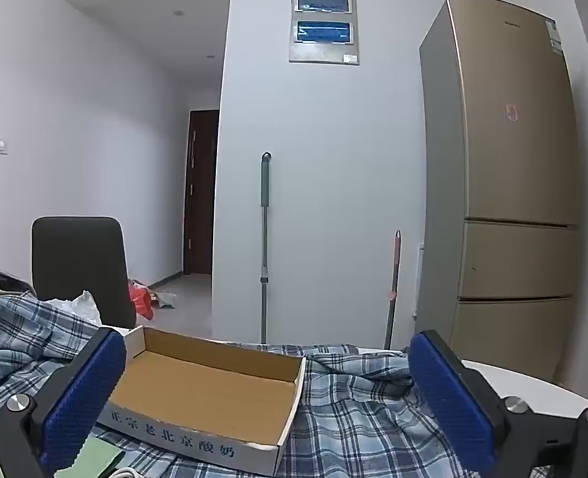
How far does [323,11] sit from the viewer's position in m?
1.374

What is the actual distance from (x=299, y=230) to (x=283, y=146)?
0.379 metres

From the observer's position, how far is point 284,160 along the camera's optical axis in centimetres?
146.2

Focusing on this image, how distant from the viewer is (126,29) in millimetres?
2216

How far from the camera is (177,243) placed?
408.5cm

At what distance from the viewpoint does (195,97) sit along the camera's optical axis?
407.3cm

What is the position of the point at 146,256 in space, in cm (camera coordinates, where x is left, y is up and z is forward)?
(153.9, -19.2, 329.3)

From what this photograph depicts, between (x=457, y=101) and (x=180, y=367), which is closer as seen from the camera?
(x=180, y=367)

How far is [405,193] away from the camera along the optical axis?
1428mm

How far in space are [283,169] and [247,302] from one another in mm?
621

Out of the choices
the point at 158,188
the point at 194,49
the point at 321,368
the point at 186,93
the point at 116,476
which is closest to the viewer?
the point at 116,476

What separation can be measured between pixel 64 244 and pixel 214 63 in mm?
2931

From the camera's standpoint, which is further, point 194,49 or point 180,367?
point 194,49

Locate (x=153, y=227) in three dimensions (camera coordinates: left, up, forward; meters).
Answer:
(1.509, 0.119, 3.401)

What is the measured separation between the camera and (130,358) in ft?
1.332

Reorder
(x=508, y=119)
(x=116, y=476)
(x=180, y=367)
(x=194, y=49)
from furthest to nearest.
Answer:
(x=194, y=49) > (x=508, y=119) > (x=180, y=367) > (x=116, y=476)

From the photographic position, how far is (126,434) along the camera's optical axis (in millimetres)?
262

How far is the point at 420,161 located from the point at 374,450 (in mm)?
1347

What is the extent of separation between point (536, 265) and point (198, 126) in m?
4.111

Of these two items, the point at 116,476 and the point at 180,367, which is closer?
the point at 116,476

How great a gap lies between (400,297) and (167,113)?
3283 mm

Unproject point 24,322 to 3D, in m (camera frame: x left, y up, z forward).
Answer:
(0.364, -0.118, 0.341)

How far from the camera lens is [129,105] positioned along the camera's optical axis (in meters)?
2.672
